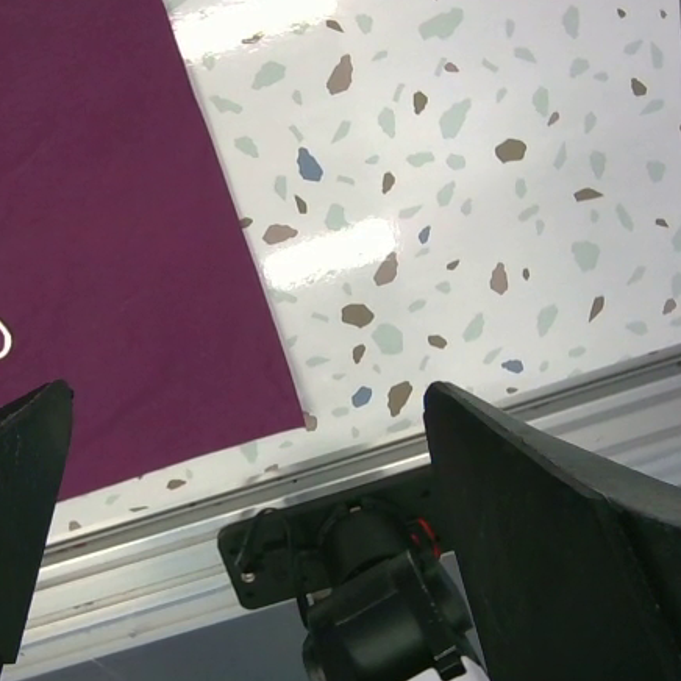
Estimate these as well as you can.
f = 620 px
<question>Is the purple cloth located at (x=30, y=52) left or right of the gripper, and by how much?</question>
<answer>left by 12.1 centimeters</answer>
<question>how much further does the gripper need to advance to be level with the purple cloth</question>
<answer>24.5 centimeters</answer>
